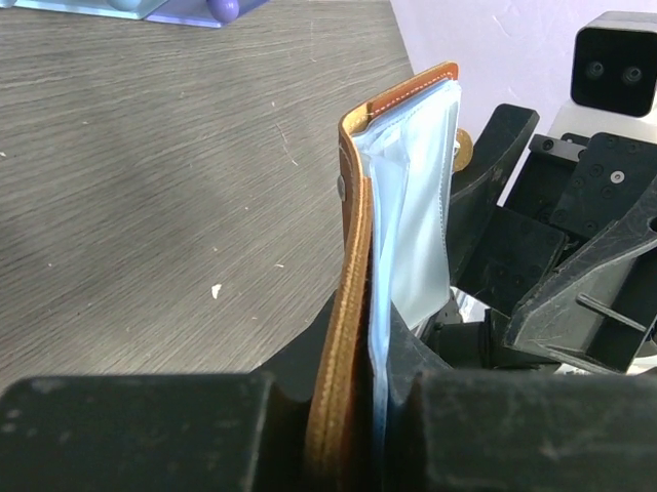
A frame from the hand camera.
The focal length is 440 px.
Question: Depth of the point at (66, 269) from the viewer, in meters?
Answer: 0.223 meters

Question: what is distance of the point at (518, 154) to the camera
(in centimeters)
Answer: 21.2 centimeters

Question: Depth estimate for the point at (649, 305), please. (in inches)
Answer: 6.3 inches

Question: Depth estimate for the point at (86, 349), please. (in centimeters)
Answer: 22.4 centimeters

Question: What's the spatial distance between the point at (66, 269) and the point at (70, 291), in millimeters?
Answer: 11 millimeters

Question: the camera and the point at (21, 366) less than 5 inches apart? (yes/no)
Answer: no

